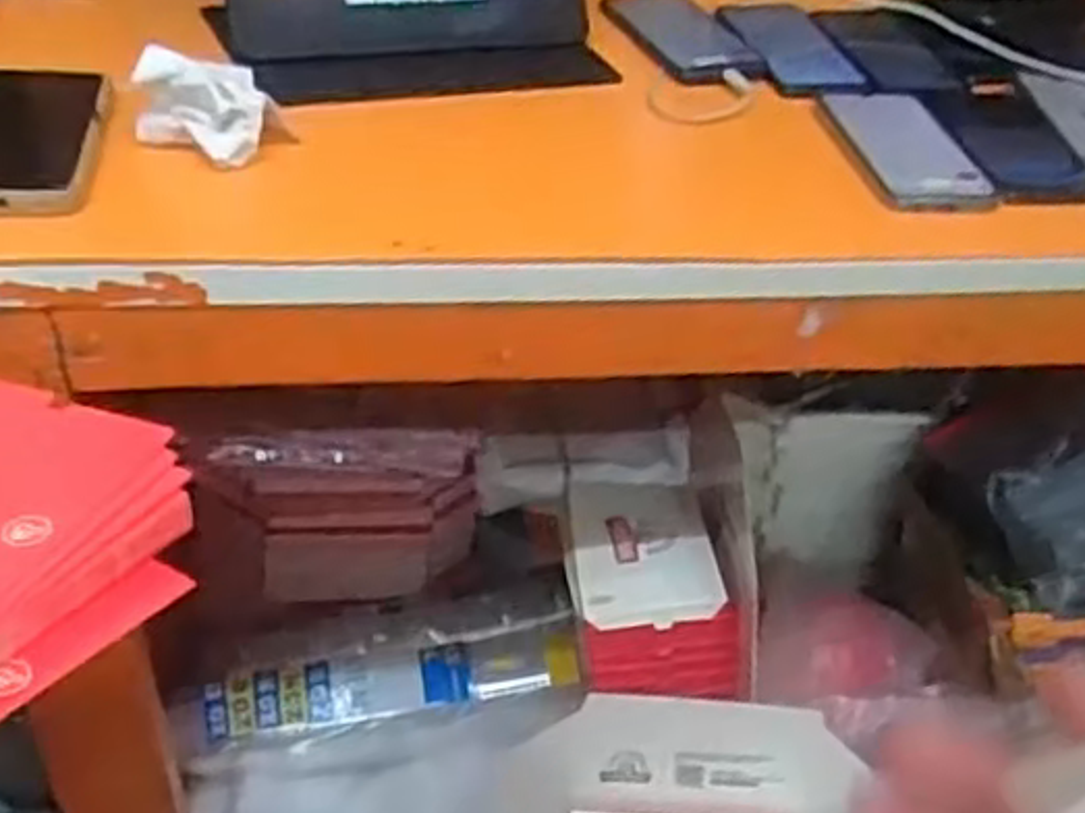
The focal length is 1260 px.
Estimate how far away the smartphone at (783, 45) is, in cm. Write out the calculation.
Edges: (719, 10), (866, 87)
Physical span across the line of sight ≈ 13.0 cm
Span in pixels = √((866 - 719)² + (87 - 10)²) = 166 px
Depth = focal length · physical span / span in pixels = 1260 · 13.0 / 166 = 98.7 cm
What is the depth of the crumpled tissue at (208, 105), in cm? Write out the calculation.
Edges: (130, 82), (266, 118)
Physical span across the line of sight ≈ 8.2 cm
Span in pixels = √((266 - 130)² + (118 - 82)²) = 141 px
Depth = focal length · physical span / span in pixels = 1260 · 8.2 / 141 = 73.3 cm
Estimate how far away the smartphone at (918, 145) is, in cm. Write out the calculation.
Edges: (820, 99), (996, 201)
Physical span across the line of sight ≈ 14.0 cm
Span in pixels = √((996 - 820)² + (201 - 99)²) = 203 px
Depth = focal length · physical span / span in pixels = 1260 · 14.0 / 203 = 86.9 cm
